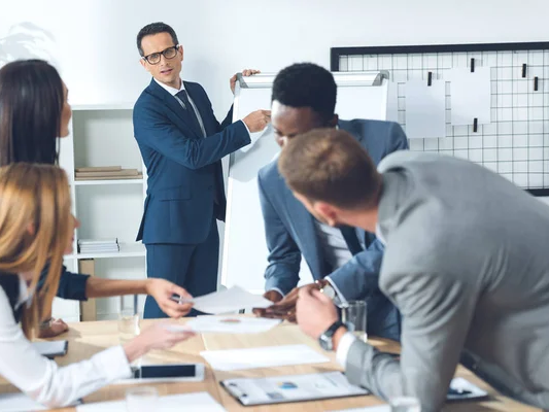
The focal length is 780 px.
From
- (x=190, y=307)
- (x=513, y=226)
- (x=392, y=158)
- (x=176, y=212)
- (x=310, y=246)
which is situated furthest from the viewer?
(x=176, y=212)

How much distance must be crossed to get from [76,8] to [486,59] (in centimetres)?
224

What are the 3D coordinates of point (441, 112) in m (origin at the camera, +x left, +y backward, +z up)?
(-0.91, -4.27, 0.51)

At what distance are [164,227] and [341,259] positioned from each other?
1.36m

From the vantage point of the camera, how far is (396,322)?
81.4 inches

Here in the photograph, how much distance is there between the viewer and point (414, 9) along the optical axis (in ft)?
14.1

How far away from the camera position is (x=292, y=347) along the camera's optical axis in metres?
1.97

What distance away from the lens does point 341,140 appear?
1.47 meters

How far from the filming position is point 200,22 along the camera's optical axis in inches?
165

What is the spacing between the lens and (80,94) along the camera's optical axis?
13.7 feet

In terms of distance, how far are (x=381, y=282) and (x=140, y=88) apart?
306 cm

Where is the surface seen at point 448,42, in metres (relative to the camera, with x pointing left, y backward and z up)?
(-0.96, -4.31, 0.90)

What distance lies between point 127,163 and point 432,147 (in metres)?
1.67

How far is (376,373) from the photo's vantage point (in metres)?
1.51

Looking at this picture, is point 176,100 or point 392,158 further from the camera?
point 176,100

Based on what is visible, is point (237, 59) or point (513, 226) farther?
point (237, 59)

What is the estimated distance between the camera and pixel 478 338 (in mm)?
1514

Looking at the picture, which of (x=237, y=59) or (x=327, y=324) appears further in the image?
(x=237, y=59)

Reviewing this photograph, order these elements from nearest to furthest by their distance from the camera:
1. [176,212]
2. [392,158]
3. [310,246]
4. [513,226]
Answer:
[513,226], [392,158], [310,246], [176,212]

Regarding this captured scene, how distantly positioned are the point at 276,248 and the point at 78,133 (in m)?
2.12

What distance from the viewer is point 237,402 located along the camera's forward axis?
61.8 inches

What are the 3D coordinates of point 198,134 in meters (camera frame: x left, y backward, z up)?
(0.36, -3.65, 0.33)

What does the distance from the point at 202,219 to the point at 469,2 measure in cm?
196
